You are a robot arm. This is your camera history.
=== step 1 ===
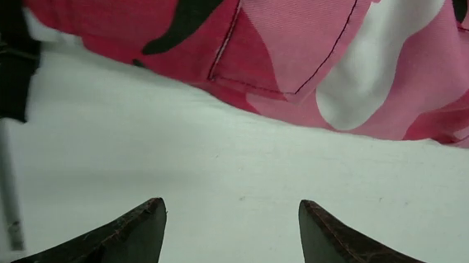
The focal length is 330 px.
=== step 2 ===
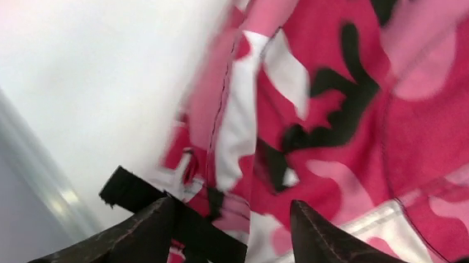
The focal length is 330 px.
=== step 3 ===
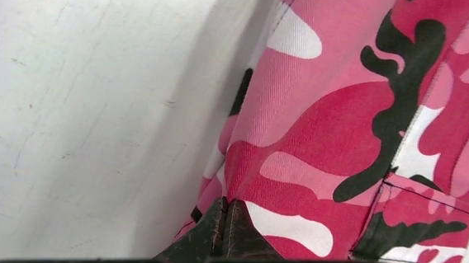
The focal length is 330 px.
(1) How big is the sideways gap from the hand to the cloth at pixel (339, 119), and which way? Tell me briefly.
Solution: Probably 2.4 inches right.
